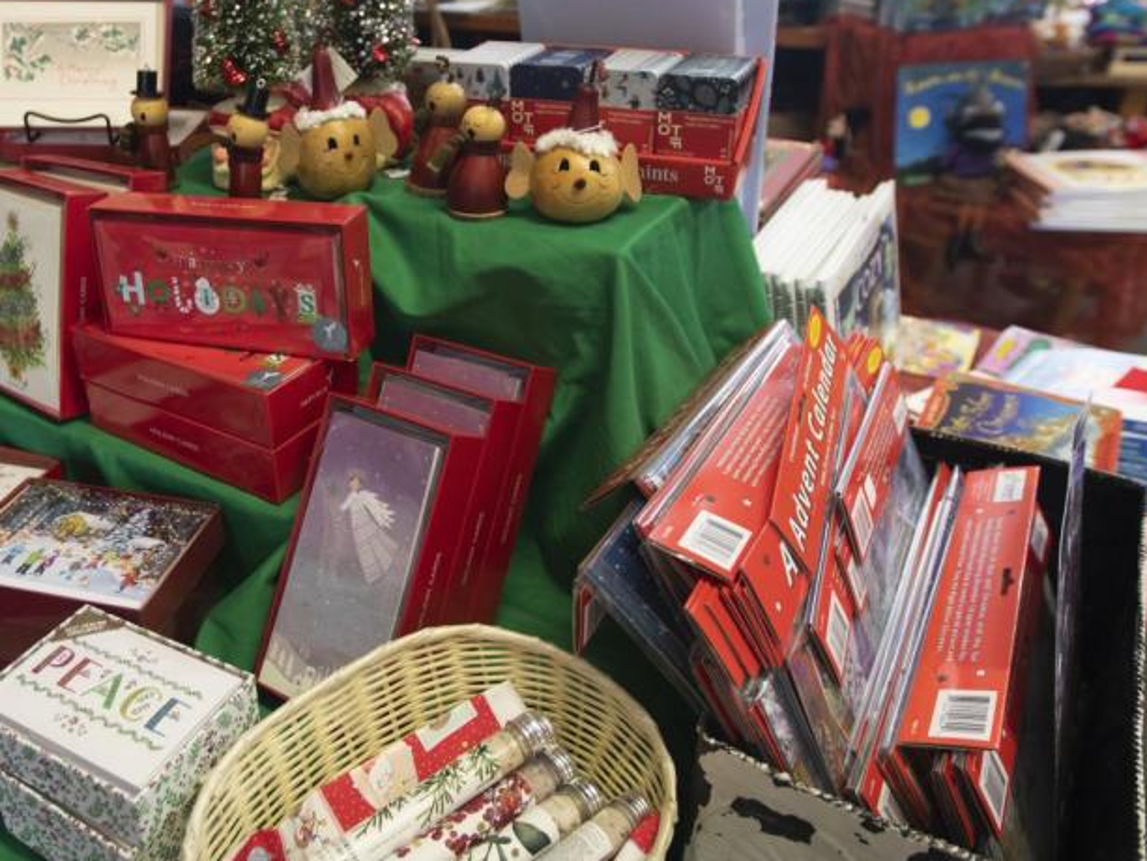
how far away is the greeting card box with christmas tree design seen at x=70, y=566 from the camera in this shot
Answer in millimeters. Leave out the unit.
774

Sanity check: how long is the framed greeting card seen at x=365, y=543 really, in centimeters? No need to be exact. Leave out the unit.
18

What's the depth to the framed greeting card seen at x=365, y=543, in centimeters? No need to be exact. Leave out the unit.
73

